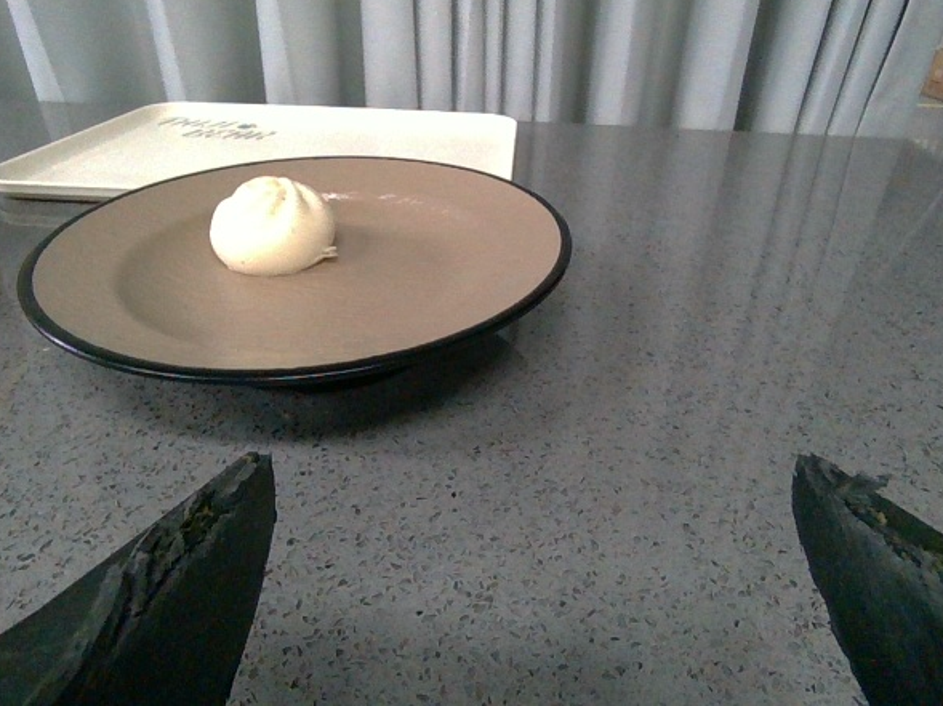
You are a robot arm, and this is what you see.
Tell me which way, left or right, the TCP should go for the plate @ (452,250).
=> left
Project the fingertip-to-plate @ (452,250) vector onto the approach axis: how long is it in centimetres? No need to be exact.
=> approx. 22 centimetres
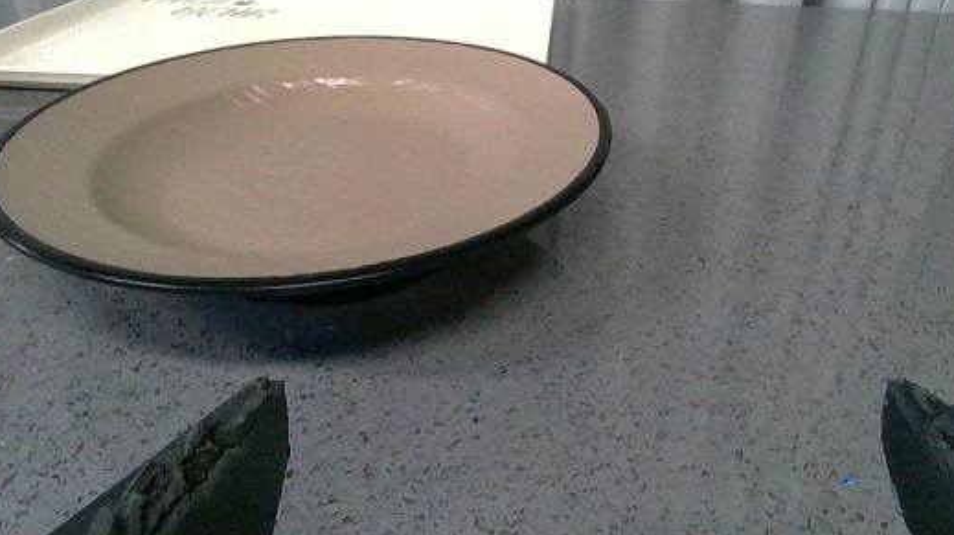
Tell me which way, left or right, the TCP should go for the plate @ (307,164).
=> left
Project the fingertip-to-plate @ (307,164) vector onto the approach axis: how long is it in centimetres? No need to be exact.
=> approx. 22 centimetres
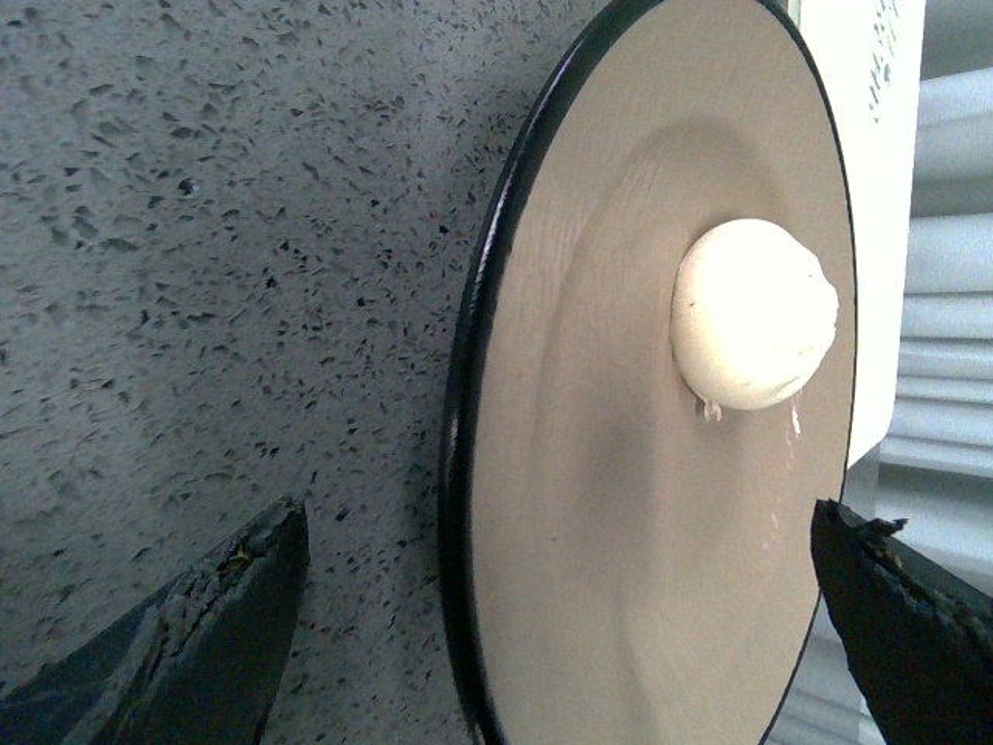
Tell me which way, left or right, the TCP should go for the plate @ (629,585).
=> right
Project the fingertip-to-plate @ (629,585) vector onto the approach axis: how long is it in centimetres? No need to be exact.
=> approx. 5 centimetres
